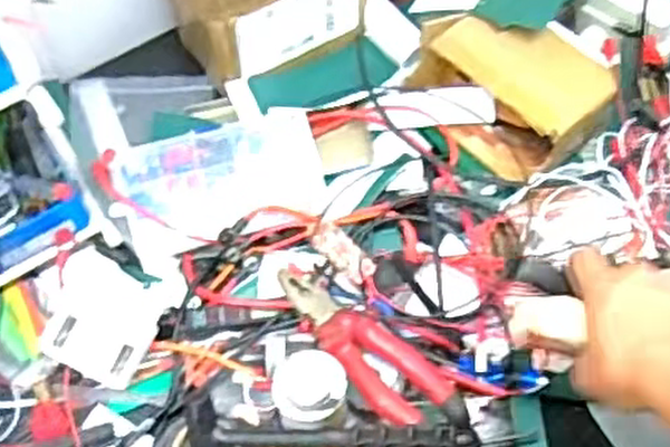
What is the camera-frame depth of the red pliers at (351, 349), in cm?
67.9
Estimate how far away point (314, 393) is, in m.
0.63
